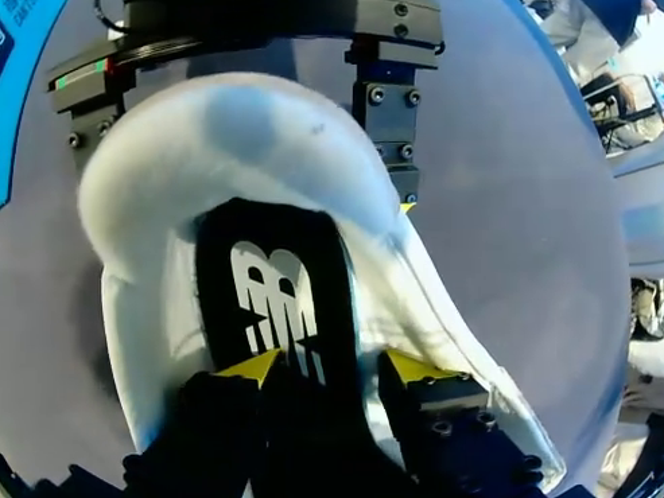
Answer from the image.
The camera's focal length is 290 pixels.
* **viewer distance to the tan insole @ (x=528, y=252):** not in this picture
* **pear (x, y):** can't see any pear
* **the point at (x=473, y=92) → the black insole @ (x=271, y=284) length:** 21 centimetres
